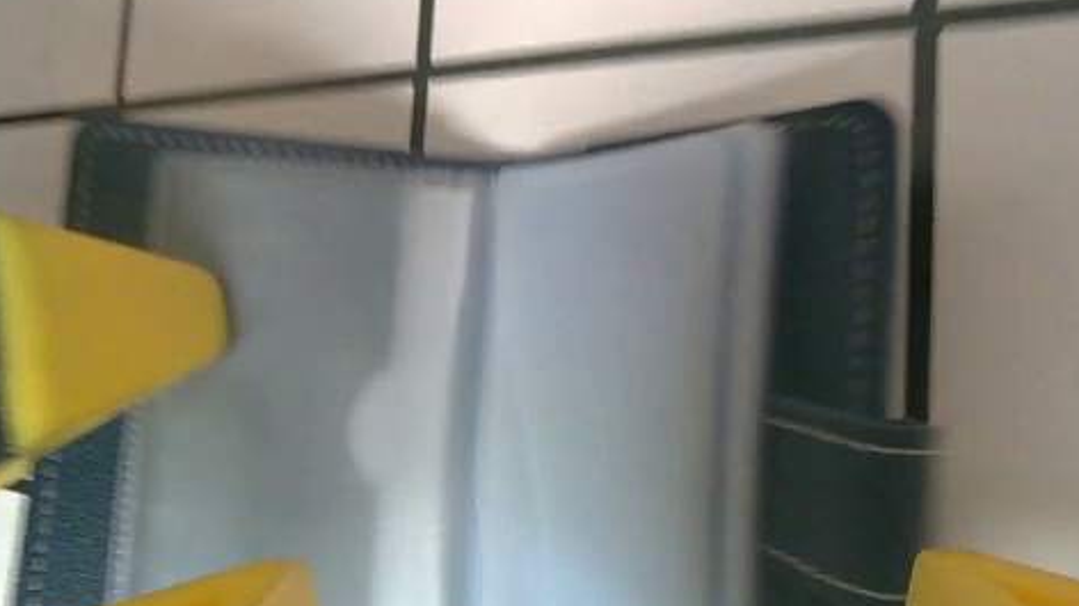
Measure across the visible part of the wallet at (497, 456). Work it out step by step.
Physical span ≈ 14.0 cm
Endpoints: (56, 456), (926, 456)
Span in pixels = 926 - 56 = 870 px
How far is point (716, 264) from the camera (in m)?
0.146
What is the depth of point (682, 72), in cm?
16.2
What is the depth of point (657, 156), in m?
0.155
